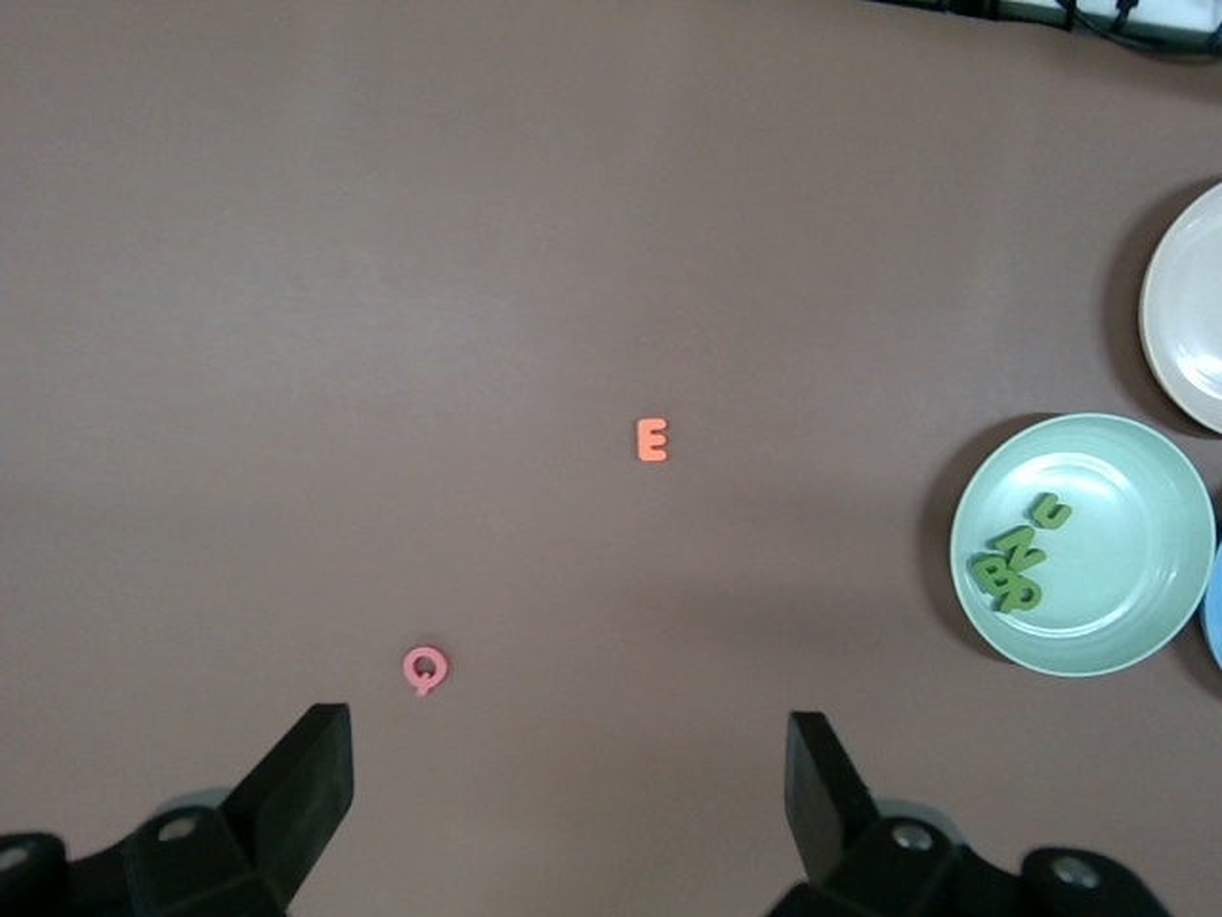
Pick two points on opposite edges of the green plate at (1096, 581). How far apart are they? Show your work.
True size ≈ 19.6 cm
Edges: (1081, 415), (1081, 675)
Size in pixels = 675 - 415 = 260 px
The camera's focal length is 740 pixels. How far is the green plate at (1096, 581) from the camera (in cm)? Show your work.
Depth = focal length · true size / size in pixels = 740 · 19.6 / 260 = 55.8 cm
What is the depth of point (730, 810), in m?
0.59
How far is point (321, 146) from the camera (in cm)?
54.3
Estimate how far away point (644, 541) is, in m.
0.57
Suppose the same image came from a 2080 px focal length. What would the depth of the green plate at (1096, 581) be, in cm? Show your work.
Depth = focal length · true size / size in pixels = 2080 · 19.6 / 260 = 156.8 cm
